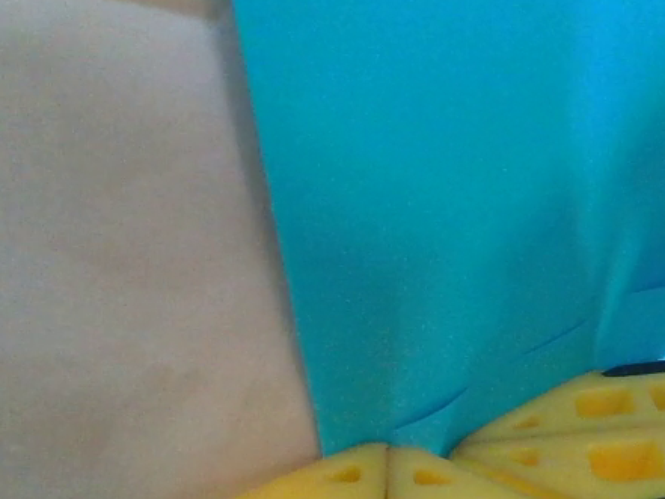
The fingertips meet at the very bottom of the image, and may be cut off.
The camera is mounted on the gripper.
[request] sideways and vertical correction to aim the gripper at the blue paper seen at (498, 77)?
[reply] Right: 0.6 inches, up: 2.3 inches.
[request] The blue paper seen at (498, 77): still ahead of the fingertips after they advance 1 inch in the direction they face?
[reply] No.
